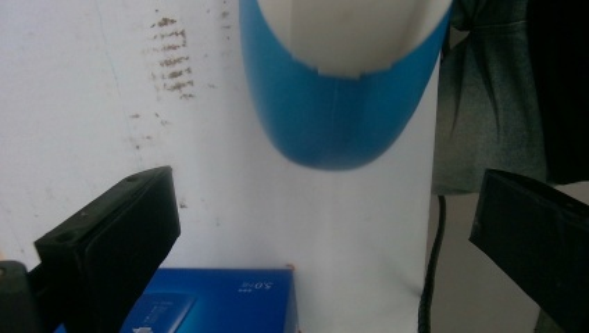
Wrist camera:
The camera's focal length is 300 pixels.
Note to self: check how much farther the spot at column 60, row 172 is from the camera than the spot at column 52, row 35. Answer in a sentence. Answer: It's 4.5 cm farther away.
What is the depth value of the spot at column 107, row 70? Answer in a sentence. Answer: It's 28.7 cm away.
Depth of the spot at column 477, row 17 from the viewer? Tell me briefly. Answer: Looks like 37.5 cm.
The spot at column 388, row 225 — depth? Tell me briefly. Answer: Estimated at 31.2 cm.
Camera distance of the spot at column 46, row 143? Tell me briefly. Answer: About 31.7 cm from the camera.
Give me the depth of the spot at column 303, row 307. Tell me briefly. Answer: Estimated at 35.4 cm.
